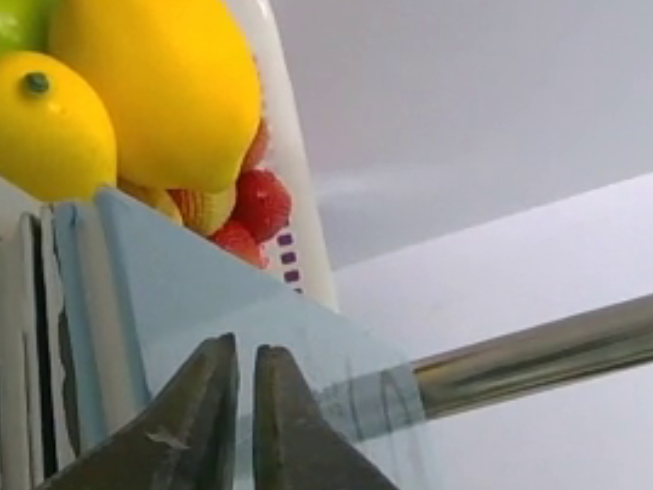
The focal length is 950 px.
Looking at point (229, 200) and point (217, 27), what sits nearer the lens is point (217, 27).
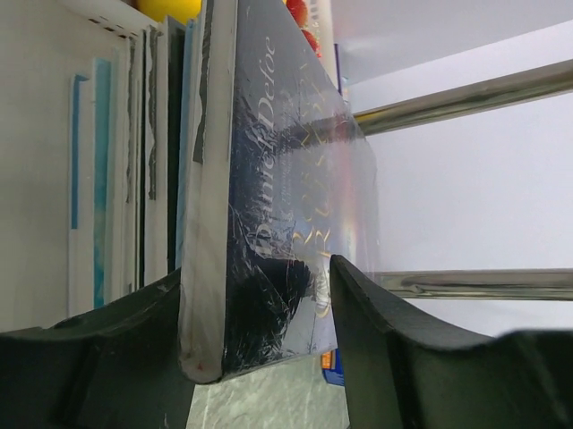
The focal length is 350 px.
Looking at point (259, 326) and point (417, 116), what sits nearer the lens is point (259, 326).
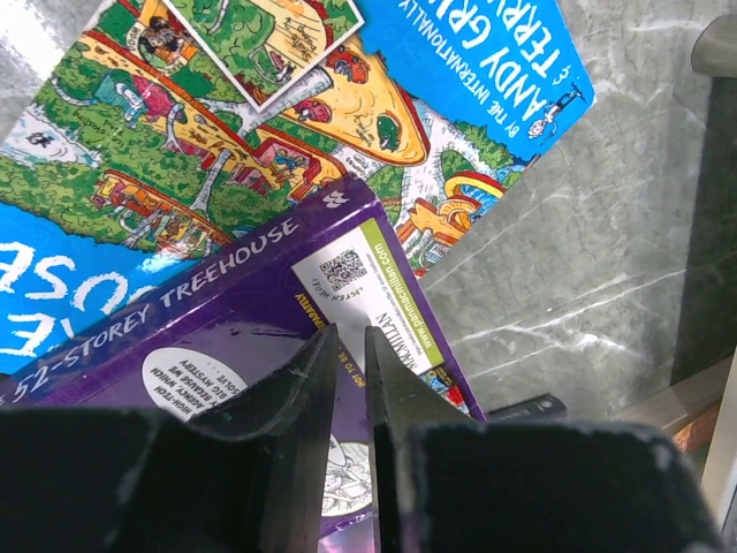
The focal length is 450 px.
Looking at point (177, 312) and point (583, 361), what sits nearer the lens is point (177, 312).
